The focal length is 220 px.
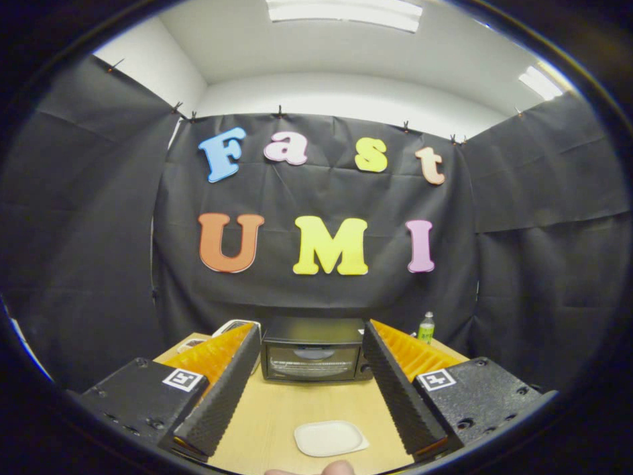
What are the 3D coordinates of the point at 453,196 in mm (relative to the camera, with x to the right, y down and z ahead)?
(835, -292, 1098)

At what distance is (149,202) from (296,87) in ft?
4.379

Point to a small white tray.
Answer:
[330, 437]

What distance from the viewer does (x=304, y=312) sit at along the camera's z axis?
0.905m

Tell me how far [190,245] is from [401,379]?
1030mm

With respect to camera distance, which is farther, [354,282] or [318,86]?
[318,86]

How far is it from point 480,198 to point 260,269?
1.366 m

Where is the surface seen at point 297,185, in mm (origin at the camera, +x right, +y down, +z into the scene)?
(-94, -295, 1039)

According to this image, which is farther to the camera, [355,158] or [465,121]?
[465,121]

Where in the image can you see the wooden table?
[274, 412]

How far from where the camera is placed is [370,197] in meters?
1.082

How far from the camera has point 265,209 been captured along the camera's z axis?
99.4 centimetres

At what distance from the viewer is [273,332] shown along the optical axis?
570 millimetres

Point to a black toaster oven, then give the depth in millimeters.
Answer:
(313, 358), 458 millimeters

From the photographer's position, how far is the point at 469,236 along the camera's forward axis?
1046 millimetres

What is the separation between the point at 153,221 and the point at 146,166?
31.6 centimetres

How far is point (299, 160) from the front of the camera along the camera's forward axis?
105.8 centimetres

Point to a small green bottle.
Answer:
(427, 328)

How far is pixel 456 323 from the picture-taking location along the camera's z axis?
0.939 metres

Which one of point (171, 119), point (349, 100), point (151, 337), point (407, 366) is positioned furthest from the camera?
point (349, 100)

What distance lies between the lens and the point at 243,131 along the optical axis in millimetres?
1030
